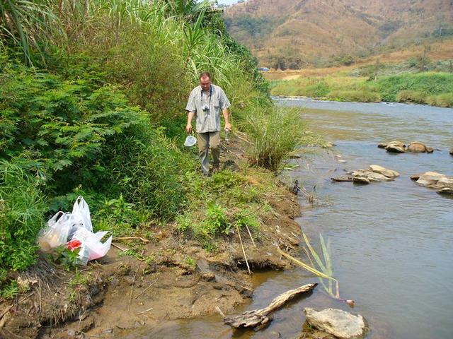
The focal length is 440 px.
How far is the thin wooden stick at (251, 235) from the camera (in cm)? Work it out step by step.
Opposite edges: (245, 224), (255, 247)
Real span ≈ 30.0 cm
Apparent span = sqrt((255 - 245)^2 + (247 - 224)^2) = 25 px
Distance = focal length * real span / apparent span = 440 * 30.0 / 25 = 528.0 cm
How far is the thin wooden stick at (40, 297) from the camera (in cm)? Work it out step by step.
Opposite edges: (39, 278), (40, 311)
Real span ≈ 25.4 cm
Apparent span = sqrt((40 - 39)^2 + (311 - 278)^2) = 33 px
Distance = focal length * real span / apparent span = 440 * 25.4 / 33 = 338.7 cm
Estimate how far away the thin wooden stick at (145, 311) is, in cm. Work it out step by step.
Opposite edges: (137, 314), (153, 308)
Real span ≈ 15.0 cm
Apparent span = sqrt((153 - 137)^2 + (314 - 308)^2) = 17 px
Distance = focal length * real span / apparent span = 440 * 15.0 / 17 = 388.2 cm
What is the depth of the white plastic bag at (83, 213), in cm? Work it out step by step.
Opposite edges: (81, 195), (88, 230)
Real span ≈ 32.9 cm
Apparent span = sqrt((88 - 81)^2 + (230 - 195)^2) = 36 px
Distance = focal length * real span / apparent span = 440 * 32.9 / 36 = 402.1 cm
